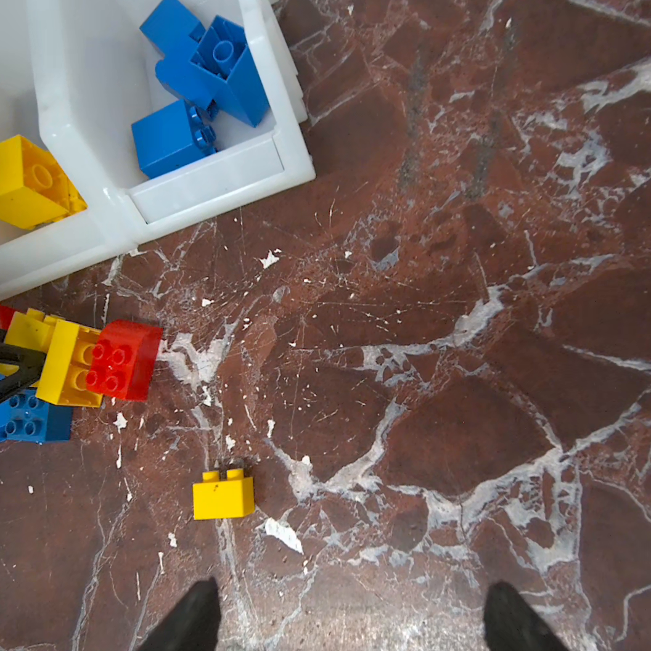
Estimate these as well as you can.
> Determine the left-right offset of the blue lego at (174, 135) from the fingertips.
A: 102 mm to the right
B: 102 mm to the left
B: 102 mm to the left
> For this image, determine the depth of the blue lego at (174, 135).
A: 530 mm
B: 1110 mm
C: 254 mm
C: 254 mm
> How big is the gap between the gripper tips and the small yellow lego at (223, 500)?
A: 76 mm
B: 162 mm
B: 162 mm
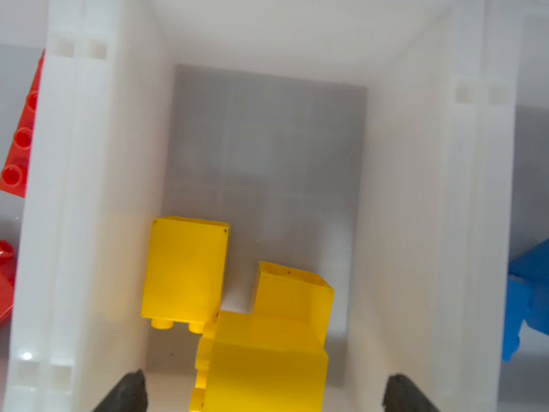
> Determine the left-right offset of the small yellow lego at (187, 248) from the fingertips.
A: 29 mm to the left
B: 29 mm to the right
A: 29 mm to the left
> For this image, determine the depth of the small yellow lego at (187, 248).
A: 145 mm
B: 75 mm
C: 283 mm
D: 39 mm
A: 145 mm
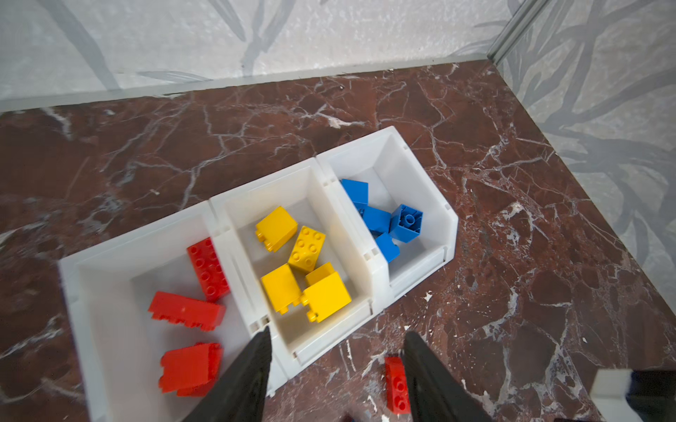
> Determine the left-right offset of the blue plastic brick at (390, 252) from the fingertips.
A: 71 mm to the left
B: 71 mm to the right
B: 71 mm to the right
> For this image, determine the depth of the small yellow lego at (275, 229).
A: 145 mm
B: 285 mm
B: 285 mm
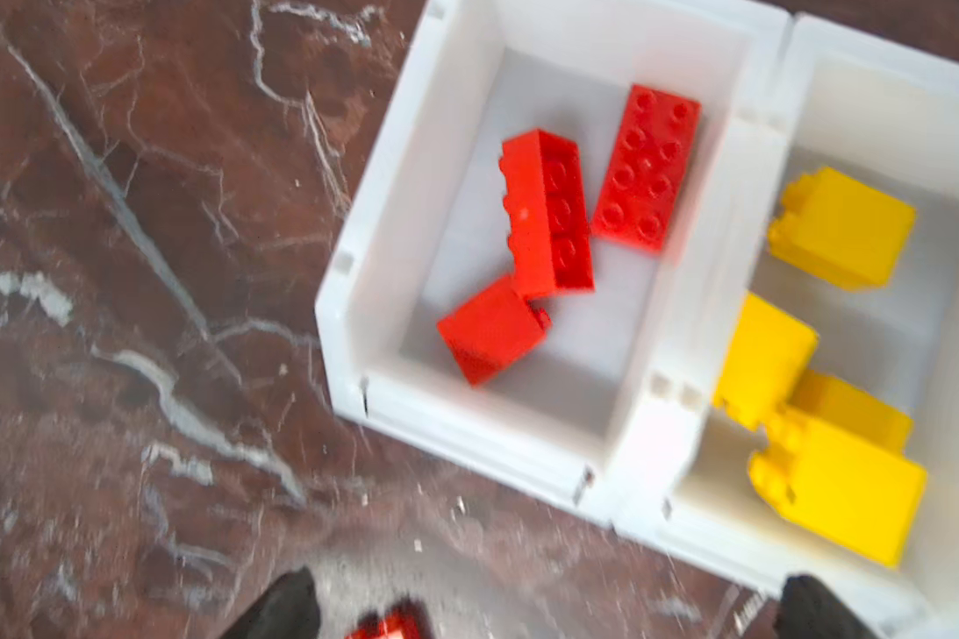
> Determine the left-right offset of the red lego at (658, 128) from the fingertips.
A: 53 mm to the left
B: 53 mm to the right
B: 53 mm to the right
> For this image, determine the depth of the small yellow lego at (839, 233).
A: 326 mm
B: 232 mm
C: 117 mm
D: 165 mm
B: 232 mm
